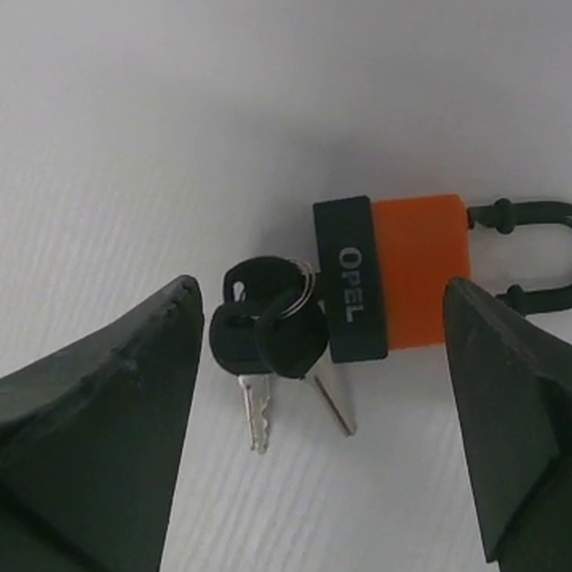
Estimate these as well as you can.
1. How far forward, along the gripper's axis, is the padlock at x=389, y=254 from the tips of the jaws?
About 1.8 cm, forward only.
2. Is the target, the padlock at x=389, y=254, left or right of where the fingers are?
Pretty sure it's right.
